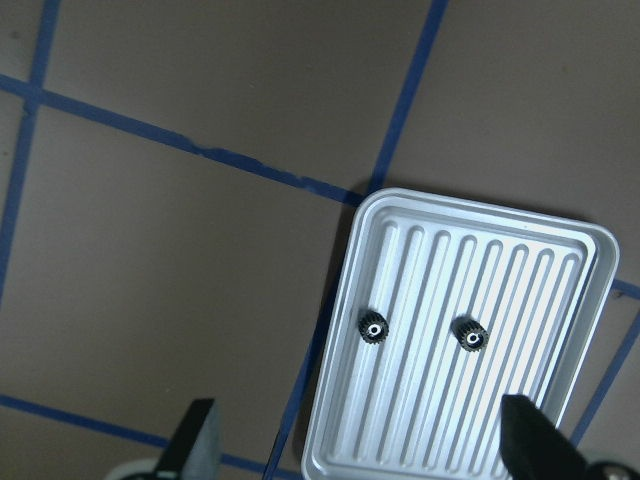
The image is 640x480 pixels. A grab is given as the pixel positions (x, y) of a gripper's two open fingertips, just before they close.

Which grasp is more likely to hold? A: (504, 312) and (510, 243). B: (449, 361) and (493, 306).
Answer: B

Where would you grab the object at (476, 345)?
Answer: [[446, 348], [493, 317]]

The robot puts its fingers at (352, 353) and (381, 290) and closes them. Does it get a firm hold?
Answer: Yes

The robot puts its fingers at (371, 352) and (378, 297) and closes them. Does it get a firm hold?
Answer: Yes

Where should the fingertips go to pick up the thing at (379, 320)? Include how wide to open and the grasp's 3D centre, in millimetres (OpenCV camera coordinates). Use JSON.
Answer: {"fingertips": [[345, 332], [400, 317]], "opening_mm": 43, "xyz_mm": [39, 65, 354]}

